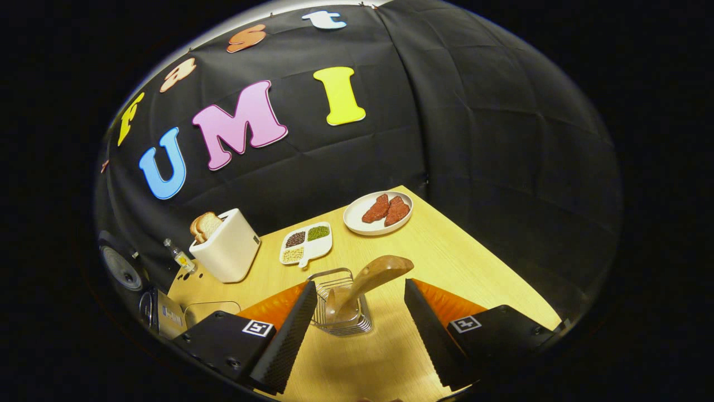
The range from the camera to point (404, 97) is 27.1 inches.
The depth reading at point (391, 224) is 17.7 inches.
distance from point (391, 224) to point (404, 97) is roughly 27.4 inches
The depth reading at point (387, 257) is 5.1 inches.
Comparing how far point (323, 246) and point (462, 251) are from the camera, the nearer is point (462, 251).
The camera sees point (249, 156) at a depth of 22.2 inches.
